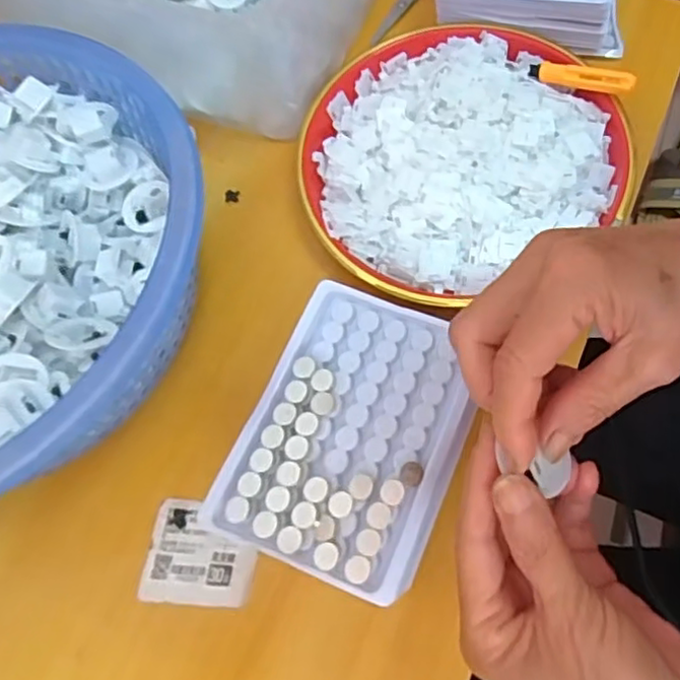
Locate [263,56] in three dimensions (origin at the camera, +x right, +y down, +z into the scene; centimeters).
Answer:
(-4.8, -18.8, 42.5)

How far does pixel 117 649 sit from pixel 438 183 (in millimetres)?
299

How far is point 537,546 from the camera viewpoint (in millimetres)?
238

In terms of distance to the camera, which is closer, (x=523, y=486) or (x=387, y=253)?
(x=523, y=486)

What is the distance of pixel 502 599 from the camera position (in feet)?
0.834

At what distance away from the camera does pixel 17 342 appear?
15.23 inches

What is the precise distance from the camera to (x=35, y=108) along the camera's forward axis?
0.416 m

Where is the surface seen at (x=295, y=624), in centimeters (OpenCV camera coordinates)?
(-1.5, 14.0, 38.0)

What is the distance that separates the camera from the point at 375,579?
0.316 m

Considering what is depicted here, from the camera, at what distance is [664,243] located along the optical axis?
0.718 ft

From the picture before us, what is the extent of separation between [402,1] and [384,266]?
0.788ft

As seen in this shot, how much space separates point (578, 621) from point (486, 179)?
26.5cm

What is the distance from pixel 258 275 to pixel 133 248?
2.98 inches

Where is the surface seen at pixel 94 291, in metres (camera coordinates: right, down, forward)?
(-0.131, -0.033, 0.410)

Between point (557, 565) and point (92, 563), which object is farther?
point (92, 563)

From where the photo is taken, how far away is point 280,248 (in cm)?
45.1

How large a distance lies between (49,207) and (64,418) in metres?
0.164

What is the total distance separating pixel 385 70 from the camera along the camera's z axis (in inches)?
18.07

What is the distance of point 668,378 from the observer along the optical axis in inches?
8.69

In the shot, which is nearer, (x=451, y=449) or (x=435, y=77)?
(x=451, y=449)

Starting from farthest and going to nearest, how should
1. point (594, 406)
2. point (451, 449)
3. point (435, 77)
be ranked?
point (435, 77), point (451, 449), point (594, 406)

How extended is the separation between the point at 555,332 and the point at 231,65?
0.311 m

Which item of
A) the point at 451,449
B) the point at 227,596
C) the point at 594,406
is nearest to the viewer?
the point at 594,406
